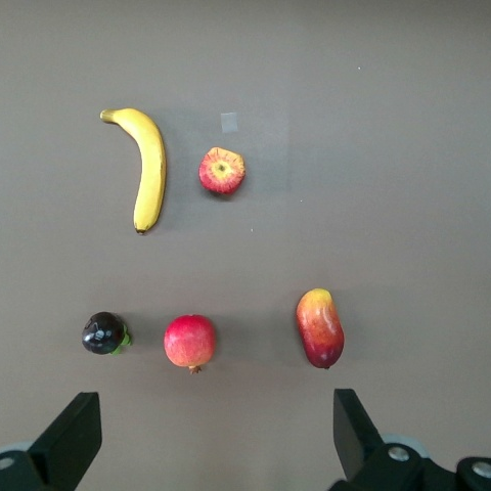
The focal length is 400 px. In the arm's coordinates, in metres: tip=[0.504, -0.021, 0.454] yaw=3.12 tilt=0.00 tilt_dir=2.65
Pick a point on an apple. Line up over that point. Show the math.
Apple: at (222, 170)
Spot straight below the gripper: (237, 263)
Gap right in the picture ≈ -0.018 m
Gap up in the picture ≈ 0.139 m
Picture right, in the arm's axes = (cos(yaw), sin(yaw)) = (cos(3.12), sin(3.12)) = (-1.000, 0.022)
Picture up, in the arm's axes = (-sin(yaw), cos(yaw)) = (-0.022, -1.000)
Move = gap right × picture right + gap up × picture up = -0.018 × (-1.000, 0.022) + 0.139 × (-0.022, -1.000) = (0.015, -0.139) m
Target = tip + move = (0.504, -0.021) + (0.015, -0.139) = (0.519, -0.160) m
Length of the move = √(0.015² + (-0.139)²) = 0.140 m
Already lined up (within 0.02 m)? 0.140 ≥ 0.02, so no
